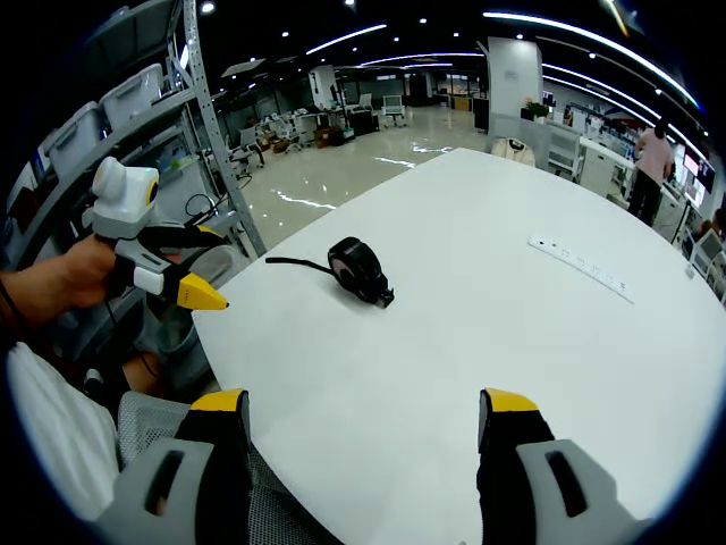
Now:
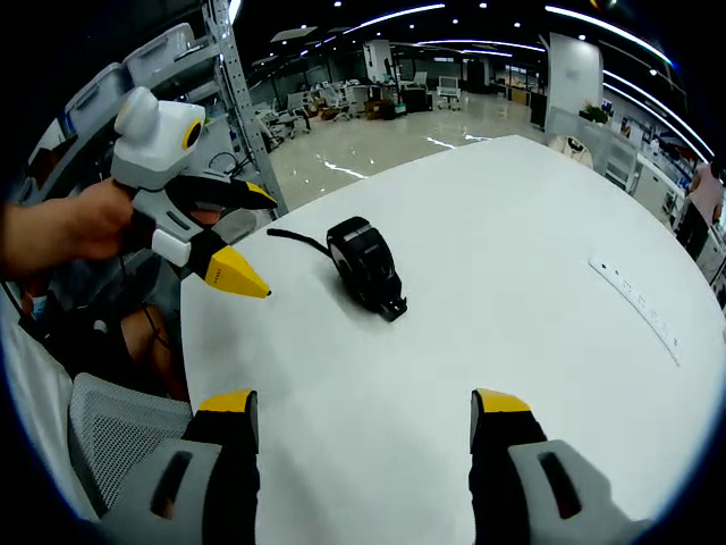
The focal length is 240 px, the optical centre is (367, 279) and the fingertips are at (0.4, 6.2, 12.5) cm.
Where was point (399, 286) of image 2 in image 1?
[386, 281]
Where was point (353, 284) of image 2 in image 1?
[354, 286]
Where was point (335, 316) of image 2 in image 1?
[340, 313]
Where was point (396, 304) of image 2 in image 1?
[385, 294]
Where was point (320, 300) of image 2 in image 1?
[327, 303]
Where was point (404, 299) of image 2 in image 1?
[391, 290]
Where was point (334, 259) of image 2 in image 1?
[333, 271]
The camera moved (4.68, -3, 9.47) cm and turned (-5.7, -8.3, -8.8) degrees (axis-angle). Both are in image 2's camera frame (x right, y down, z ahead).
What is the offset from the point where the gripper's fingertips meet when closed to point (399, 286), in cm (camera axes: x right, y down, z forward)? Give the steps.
Same point in image 1: (386, 281)
Lens distortion: small
With the camera's turn undone = (386, 281) rotated by (5.7, 8.3, 8.8) degrees = (423, 263)
Shift in x = 423 - 399 = 24 px
Pixels from centre = 423 - 367 = 56 px
Depth = (focal length · move right - pixels from centre · move ahead) / shift = (240 · 4.68 - 56 · 9.47) / 24 = (1123.2 - 530.32) / 24 = 592.88 / 24 = 24.7 cm
Right of the camera = (x - centre x) · depth / focal length = (399 - 367) · 24.7 / 240 = 3.3 cm
Down from the camera = (y - centre y) · depth / focal length = (286 - 279) · 24.7 / 240 = 0.7 cm
From the fingertips = (right, down, depth) - fingertips = (3.3, 0.7, 24.7) - (0.4, 6.2, 12.5) = (2.9, -5.5, 12.2) cm
Would closing now pinch that exact spot? no
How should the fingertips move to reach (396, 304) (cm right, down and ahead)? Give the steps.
Same point in image 1: (385, 294)
Lens distortion: small
With the camera's turn undone = (385, 294) rotated by (5.7, 8.3, 8.8) degrees = (420, 276)
Shift in y = 276 - 304 = -28 px
Pixels from centre = 276 - 279 = -3 px
Depth = (focal length · move down - pixels from centre · move ahead) / shift = (240 · (-3) - (-3) · 9.47) / (-28) = (-720 - (-28.41)) / (-28) = -691.59 / (-28) = 24.7 cm
Right of the camera = (x - centre x) · depth / focal length = (396 - 367) · 24.7 / 240 = 3.0 cm
Down from the camera = (y - centre y) · depth / focal length = (304 - 279) · 24.7 / 240 = 2.6 cm
From the fingertips = (right, down, depth) - fingertips = (3.0, 2.6, 24.7) - (0.4, 6.2, 12.5) = (2.6, -3.6, 12.2) cm
Would closing now pinch that exact spot? no
